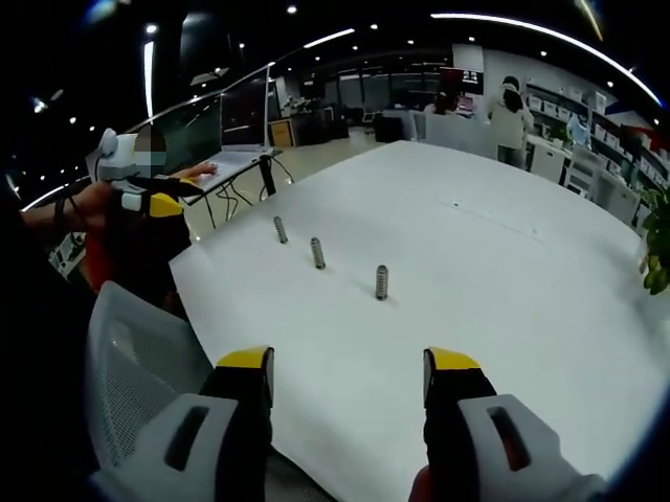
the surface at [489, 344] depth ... 0.225 m.
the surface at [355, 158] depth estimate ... 0.857 m.
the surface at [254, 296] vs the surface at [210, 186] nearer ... The surface at [254, 296].
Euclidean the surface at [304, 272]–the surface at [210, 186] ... 0.310 m.
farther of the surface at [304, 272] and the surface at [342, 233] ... The surface at [342, 233].
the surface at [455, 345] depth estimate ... 0.236 m.
